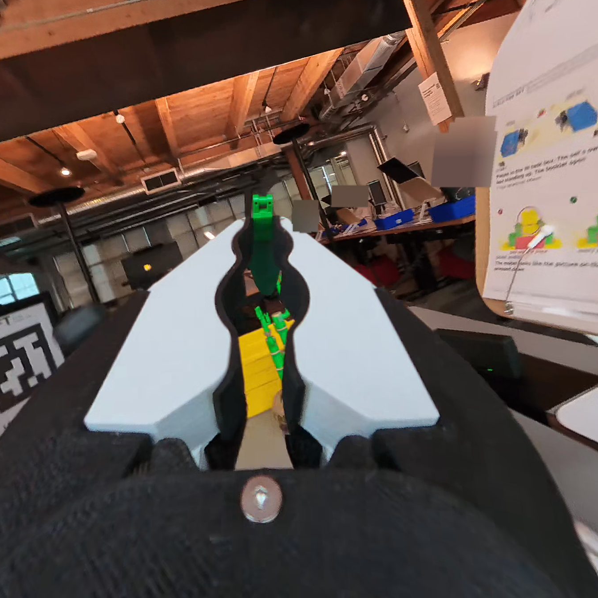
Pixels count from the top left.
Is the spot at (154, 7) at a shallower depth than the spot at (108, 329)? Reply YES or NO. NO
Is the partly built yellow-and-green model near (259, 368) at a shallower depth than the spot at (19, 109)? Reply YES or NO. YES
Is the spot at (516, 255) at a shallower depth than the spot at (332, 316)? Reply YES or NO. NO
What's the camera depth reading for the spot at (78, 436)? 0.063 m
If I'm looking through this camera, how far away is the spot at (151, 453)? 0.063 m
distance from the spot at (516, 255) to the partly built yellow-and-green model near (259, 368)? 0.446 m
